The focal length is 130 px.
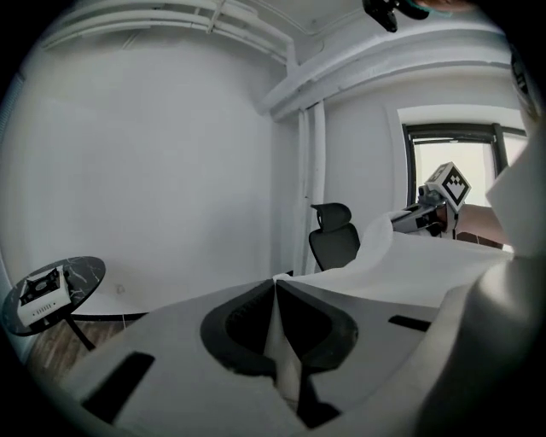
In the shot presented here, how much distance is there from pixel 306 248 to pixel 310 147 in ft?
3.209

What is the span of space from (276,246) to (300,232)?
0.412m

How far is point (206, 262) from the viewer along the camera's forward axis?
105.8 centimetres

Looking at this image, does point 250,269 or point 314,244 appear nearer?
point 314,244

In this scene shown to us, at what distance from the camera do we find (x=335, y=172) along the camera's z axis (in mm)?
1092

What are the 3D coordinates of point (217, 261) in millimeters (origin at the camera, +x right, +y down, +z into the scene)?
(-524, 418, 1119)

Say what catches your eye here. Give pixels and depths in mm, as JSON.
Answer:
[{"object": "chair", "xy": [334, 238], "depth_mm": 685}]

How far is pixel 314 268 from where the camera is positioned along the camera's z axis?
121.4 cm

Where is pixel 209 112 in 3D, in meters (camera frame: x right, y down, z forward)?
(-0.558, -0.924, 0.878)

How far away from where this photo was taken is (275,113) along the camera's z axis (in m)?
1.208

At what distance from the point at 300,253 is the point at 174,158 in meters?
1.421

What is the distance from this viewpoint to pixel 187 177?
88.4 centimetres

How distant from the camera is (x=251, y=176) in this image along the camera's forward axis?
1.218 metres

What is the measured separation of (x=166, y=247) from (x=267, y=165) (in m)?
1.212

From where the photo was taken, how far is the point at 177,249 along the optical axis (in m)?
0.898

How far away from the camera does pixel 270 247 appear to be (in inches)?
58.46

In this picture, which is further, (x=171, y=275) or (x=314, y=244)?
(x=171, y=275)

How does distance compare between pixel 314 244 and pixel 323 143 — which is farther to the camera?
pixel 323 143
